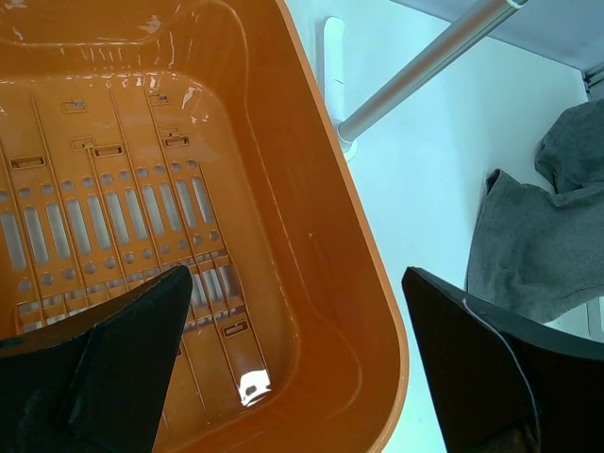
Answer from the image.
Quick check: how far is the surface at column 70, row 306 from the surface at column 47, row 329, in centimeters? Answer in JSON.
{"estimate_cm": 26}
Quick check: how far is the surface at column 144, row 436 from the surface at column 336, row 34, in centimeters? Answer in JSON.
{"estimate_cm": 52}
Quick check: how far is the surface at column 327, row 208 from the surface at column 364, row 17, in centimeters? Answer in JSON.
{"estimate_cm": 41}
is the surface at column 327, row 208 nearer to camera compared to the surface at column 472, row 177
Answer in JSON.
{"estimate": true}
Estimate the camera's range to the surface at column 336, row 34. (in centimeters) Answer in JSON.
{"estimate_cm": 50}
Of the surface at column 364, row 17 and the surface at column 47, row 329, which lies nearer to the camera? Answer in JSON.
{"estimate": "surface at column 47, row 329"}
